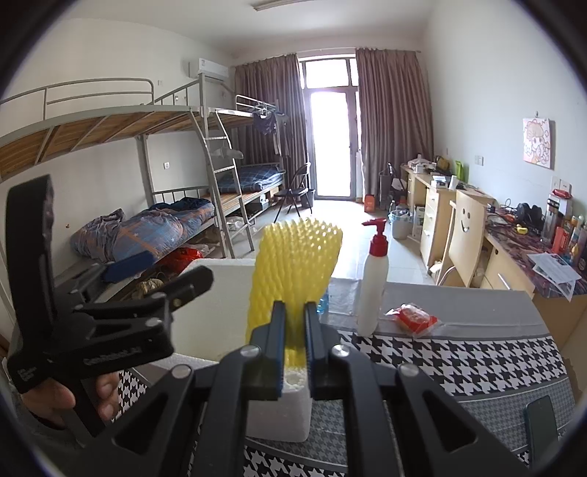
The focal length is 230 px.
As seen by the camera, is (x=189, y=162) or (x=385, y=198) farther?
(x=385, y=198)

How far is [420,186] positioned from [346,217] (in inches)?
46.57

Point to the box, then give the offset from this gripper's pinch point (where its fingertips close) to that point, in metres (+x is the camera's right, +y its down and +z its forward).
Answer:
(224, 290), offset (-0.095, 0.018, 0.160)

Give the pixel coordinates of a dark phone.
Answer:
(541, 422)

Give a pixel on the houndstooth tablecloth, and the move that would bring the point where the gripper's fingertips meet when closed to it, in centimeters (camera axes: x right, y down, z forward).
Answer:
(459, 363), offset (26.8, 14.9, 12.7)

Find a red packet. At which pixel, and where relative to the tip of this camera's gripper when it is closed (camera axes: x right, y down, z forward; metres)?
(413,317), offset (0.210, 0.084, 0.216)

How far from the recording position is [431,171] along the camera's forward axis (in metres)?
2.229

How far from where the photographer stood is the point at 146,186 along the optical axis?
2.132m

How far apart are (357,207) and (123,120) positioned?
10.906ft

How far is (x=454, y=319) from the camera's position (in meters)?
0.344

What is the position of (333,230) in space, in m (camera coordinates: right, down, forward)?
(0.030, -0.015, 0.169)

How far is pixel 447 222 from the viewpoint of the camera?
145.2 centimetres

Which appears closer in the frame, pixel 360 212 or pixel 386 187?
pixel 386 187

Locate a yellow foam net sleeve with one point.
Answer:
[297,264]

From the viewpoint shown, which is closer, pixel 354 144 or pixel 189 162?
pixel 189 162

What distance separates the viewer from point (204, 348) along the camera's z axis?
28.2 centimetres

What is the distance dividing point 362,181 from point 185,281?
379.4cm

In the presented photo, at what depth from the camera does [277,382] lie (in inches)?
2.64

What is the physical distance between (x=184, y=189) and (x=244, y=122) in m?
1.415

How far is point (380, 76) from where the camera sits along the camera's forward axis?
2557 millimetres

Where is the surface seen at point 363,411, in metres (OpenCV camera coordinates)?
(0.019, 0.045, 0.048)

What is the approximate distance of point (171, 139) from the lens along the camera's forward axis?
7.737 ft
